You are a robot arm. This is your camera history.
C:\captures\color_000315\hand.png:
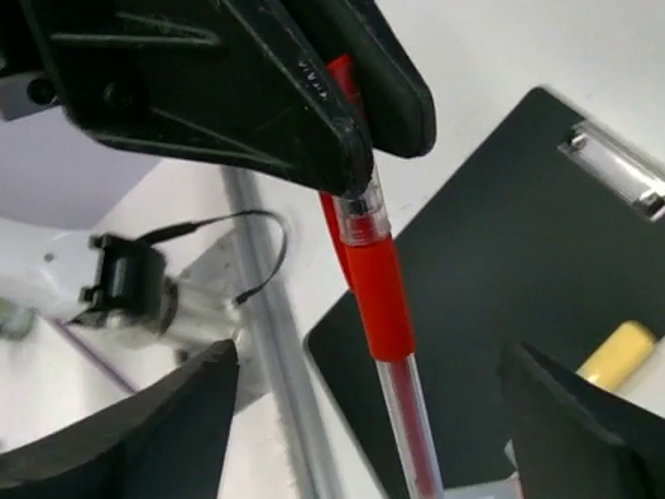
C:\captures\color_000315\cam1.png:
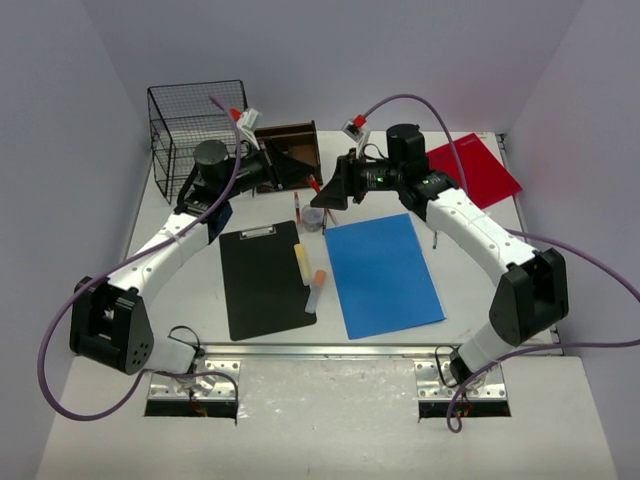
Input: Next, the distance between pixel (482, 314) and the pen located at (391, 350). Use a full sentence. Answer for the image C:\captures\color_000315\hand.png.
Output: Pixel (482, 314) and the pen located at (391, 350) are 33.2 centimetres apart.
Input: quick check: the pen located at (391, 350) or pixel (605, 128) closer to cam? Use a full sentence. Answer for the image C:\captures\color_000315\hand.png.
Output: Between pixel (605, 128) and the pen located at (391, 350), the nearer to the camera turns out to be the pen located at (391, 350).
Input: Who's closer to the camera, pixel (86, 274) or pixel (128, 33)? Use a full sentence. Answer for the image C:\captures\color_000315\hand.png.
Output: Of pixel (86, 274) and pixel (128, 33), nearest the camera position is pixel (128, 33).
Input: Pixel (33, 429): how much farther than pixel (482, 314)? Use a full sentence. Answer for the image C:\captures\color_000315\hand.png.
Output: With pixel (482, 314) set to zero depth, pixel (33, 429) sits at 37.4 centimetres.
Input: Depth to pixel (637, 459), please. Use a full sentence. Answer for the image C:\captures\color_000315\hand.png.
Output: From the look of it, pixel (637, 459) is 7.2 centimetres from the camera.
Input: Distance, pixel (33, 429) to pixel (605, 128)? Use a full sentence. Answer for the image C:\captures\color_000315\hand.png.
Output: Pixel (33, 429) and pixel (605, 128) sit about 79.0 centimetres from each other.
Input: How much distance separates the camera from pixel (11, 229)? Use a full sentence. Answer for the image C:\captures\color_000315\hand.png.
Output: Pixel (11, 229) appears at a camera distance of 47.0 centimetres.
